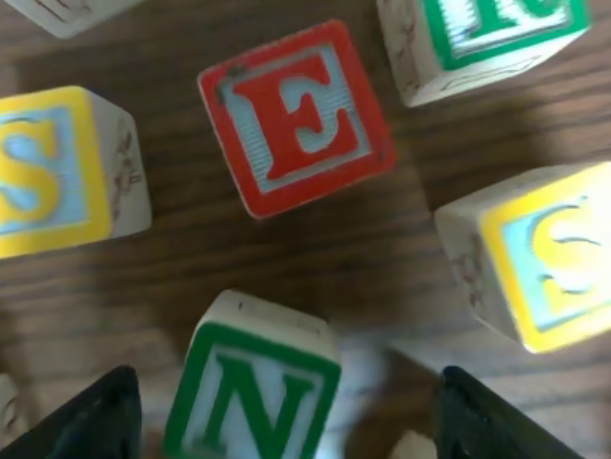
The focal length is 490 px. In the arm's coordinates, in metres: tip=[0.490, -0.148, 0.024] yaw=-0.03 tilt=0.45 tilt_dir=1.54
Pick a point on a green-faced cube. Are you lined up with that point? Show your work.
Green-faced cube: at (264, 362)
Where the gripper would land: (277, 395)
Gap right in the picture ≈ -0.002 m
Gap up in the picture ≈ 0.008 m
Picture right, in the arm's axes = (cos(yaw), sin(yaw)) = (cos(-0.03), sin(-0.03)) = (1.000, -0.030)
Picture up, in the arm's axes = (-sin(yaw), cos(yaw)) = (0.030, 1.000)
Move = gap right * picture right + gap up * picture up = -0.002 * (1.000, -0.030) + 0.008 * (0.030, 1.000) = (-0.002, 0.008) m
New position = tip + move = (0.490, -0.148) + (-0.002, 0.008) = (0.488, -0.140) m
Length of the move = sqrt((-0.002)^2 + 0.008^2) = 0.008 m
Lined up (within 0.02 m)? 0.008 < 0.02, so yes
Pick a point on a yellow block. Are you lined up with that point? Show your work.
Yellow block: at (18, 143)
Where the gripper would land: (277, 395)
Gap right in the picture ≈ -0.049 m
Gap up in the picture ≈ 0.049 m
Picture right, in the arm's axes = (cos(yaw), sin(yaw)) = (cos(-0.03), sin(-0.03)) = (1.000, -0.030)
Picture up, in the arm's axes = (-sin(yaw), cos(yaw)) = (0.030, 1.000)
Move = gap right * picture right + gap up * picture up = -0.049 * (1.000, -0.030) + 0.049 * (0.030, 1.000) = (-0.048, 0.050) m
New position = tip + move = (0.490, -0.148) + (-0.048, 0.050) = (0.442, -0.098) m
Length of the move = sqrt((-0.048)^2 + 0.050^2) = 0.069 m
Lined up (within 0.02 m)? 0.069 >= 0.02, so no
